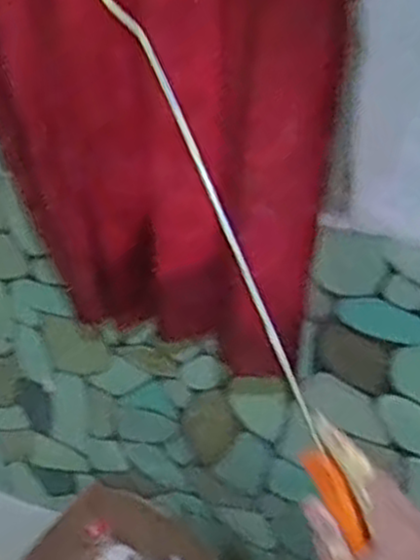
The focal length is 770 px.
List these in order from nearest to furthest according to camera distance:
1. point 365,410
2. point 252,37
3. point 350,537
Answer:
point 350,537, point 252,37, point 365,410

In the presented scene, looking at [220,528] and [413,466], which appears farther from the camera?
[220,528]

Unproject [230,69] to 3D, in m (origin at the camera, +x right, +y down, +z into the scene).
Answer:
(0.024, -0.250, 0.919)

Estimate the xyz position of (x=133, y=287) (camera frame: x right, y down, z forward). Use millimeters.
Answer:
(-124, 13, 1254)

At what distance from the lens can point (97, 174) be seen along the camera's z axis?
1113 mm

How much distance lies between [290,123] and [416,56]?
17.5 cm

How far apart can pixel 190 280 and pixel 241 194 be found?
0.226 m

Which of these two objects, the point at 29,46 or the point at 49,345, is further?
the point at 49,345

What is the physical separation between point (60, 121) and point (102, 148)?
2.71 inches

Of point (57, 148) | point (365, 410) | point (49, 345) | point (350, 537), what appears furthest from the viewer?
point (49, 345)

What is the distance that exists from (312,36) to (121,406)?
0.948 meters

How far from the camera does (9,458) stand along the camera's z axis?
1.820m

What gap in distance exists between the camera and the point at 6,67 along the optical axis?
3.332 ft

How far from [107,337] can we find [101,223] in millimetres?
352

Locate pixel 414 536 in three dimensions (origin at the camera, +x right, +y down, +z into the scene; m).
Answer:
(0.133, 0.168, 0.514)

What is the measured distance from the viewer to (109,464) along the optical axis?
5.577 feet

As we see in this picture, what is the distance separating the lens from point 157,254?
119.9 cm

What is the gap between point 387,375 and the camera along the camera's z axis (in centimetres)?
125.9

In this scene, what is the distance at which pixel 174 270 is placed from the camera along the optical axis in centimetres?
121.3

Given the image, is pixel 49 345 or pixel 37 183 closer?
pixel 37 183

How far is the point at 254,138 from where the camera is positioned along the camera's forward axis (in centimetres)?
97.2

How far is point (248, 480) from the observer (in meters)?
1.538

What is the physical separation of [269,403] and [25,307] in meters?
0.512
